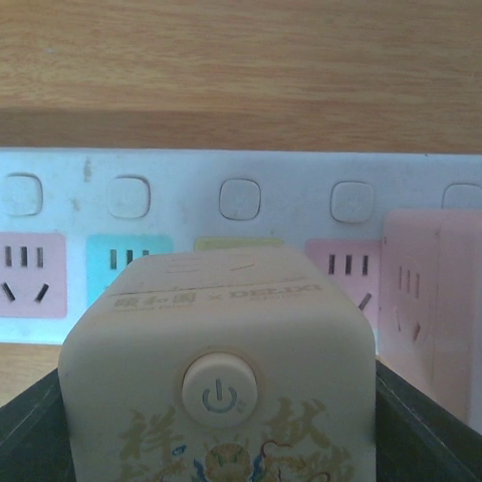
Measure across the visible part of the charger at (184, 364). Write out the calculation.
True size ~ 5.5 cm
Edges: (58, 364), (374, 364)
Apparent size = 374 - 58 = 316 px
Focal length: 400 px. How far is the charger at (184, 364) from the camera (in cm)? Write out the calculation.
Depth = focal length * true size / apparent size = 400 * 5.5 / 316 = 7.0 cm
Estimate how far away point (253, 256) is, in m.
0.115
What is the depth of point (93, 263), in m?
0.152
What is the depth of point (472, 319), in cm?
9.1
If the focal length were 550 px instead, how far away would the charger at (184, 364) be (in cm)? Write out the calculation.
Depth = focal length * true size / apparent size = 550 * 5.5 / 316 = 9.6 cm
